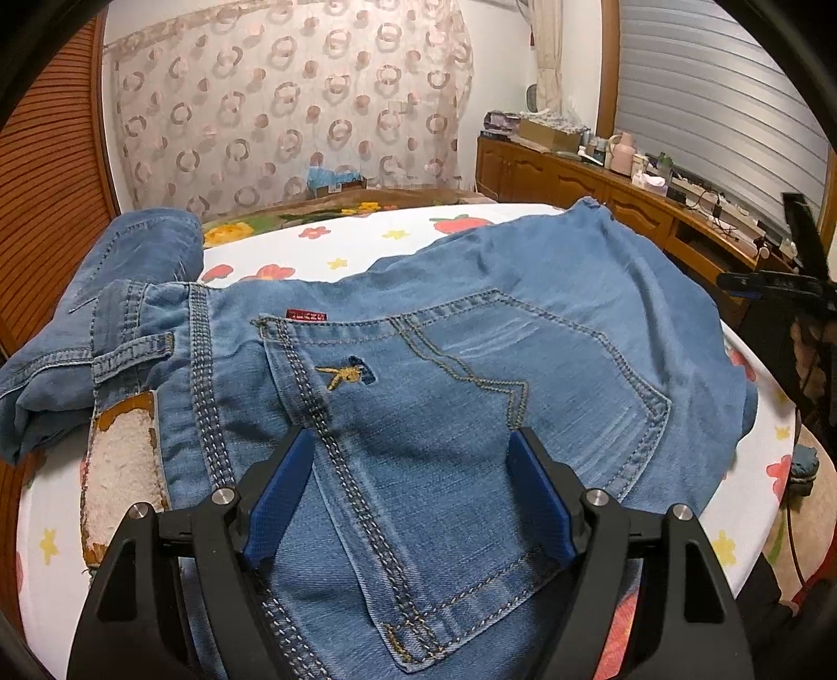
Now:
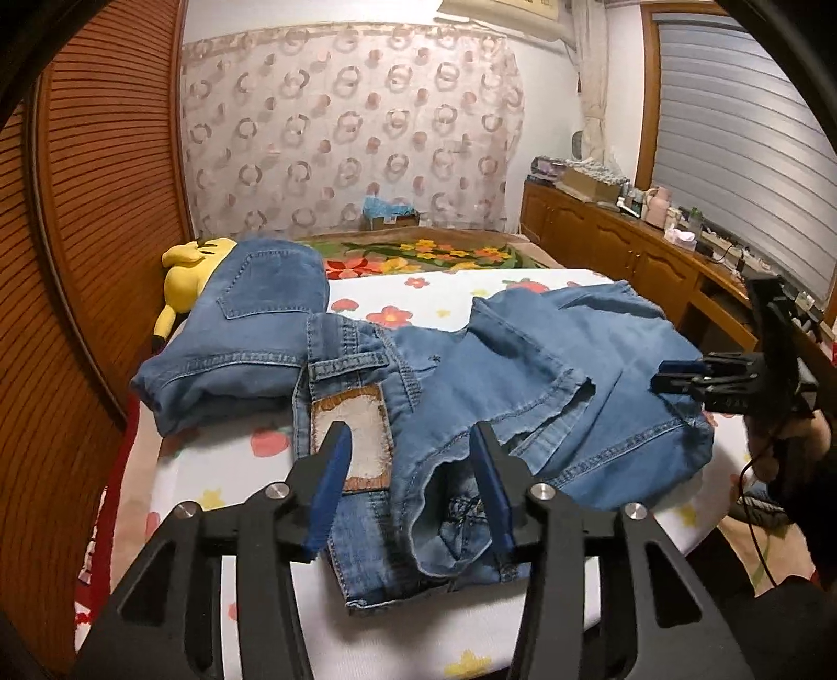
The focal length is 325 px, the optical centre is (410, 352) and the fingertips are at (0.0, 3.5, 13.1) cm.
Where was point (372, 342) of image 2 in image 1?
[161, 318]
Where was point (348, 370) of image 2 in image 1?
[121, 367]
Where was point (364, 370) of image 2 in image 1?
[141, 366]
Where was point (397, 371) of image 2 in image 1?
[185, 364]
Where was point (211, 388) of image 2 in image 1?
[26, 404]
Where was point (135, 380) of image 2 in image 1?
out of view
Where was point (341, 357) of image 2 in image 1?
[118, 347]
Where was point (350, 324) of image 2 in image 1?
[138, 293]
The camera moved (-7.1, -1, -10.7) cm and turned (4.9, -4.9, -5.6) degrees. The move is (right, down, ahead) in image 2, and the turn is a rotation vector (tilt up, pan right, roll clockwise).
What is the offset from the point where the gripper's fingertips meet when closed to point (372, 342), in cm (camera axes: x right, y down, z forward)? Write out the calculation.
Match in image 1: (161, 318)
Lens distortion: too large to triangulate
Depth ≈ 22.6 cm
Right of the camera = (x - centre x) · depth / focal length = (372 - 410) · 22.6 / 325 = -2.6 cm
Down from the camera = (y - centre y) · depth / focal length = (342 - 352) · 22.6 / 325 = -0.7 cm
Offset = (right, down, depth) - fingertips = (-2.6, -0.7, 22.6) - (0.0, 3.5, 13.1) = (-2.6, -4.2, 9.5) cm
Between the fingers? no
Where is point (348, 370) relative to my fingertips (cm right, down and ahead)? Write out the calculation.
Match in image 1: (121, 367)
Lens distortion: too large to triangulate
Depth ≈ 21.2 cm
Right of the camera = (x - centre x) · depth / focal length = (348 - 410) · 21.2 / 325 = -4.0 cm
Down from the camera = (y - centre y) · depth / focal length = (370 - 352) · 21.2 / 325 = 1.2 cm
Offset = (right, down, depth) - fingertips = (-4.0, 1.2, 21.2) - (0.0, 3.5, 13.1) = (-4.0, -2.3, 8.1) cm
Between the fingers? no
